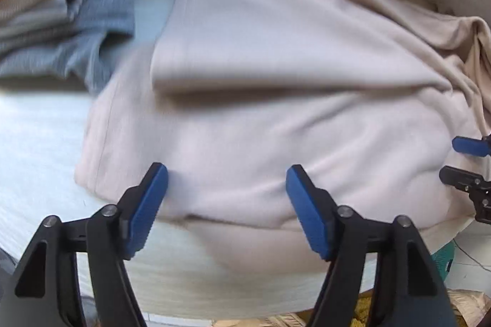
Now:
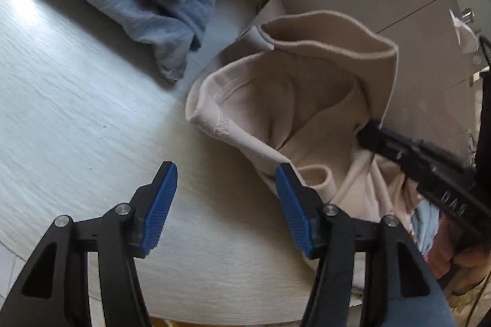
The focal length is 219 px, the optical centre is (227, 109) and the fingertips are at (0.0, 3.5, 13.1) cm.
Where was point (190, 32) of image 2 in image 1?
[97, 38]
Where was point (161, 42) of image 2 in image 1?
[75, 65]
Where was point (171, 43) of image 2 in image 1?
[82, 61]
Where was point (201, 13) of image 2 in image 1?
[107, 7]
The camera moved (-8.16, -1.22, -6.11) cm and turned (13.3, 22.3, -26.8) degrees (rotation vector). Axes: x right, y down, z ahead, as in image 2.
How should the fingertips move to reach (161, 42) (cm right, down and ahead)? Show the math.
Match in image 1: (75, 65)
Lens distortion: too large to triangulate
Depth by eye ≈ 14.9 cm
Right of the camera ≈ -4.8 cm
Down from the camera ≈ -4.9 cm
Offset = (right, down, depth) − fingertips = (-4.8, -4.9, 14.9) − (0.0, 3.5, 13.1) = (-4.8, -8.4, 1.8) cm
Would closing now pinch that exact spot? no
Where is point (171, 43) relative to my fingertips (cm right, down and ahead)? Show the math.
Match in image 1: (82, 61)
Lens distortion: too large to triangulate
Depth by eye ≈ 15.4 cm
Right of the camera ≈ -4.2 cm
Down from the camera ≈ -4.9 cm
Offset = (right, down, depth) − fingertips = (-4.2, -4.9, 15.4) − (0.0, 3.5, 13.1) = (-4.2, -8.4, 2.3) cm
Would closing now pinch that exact spot? no
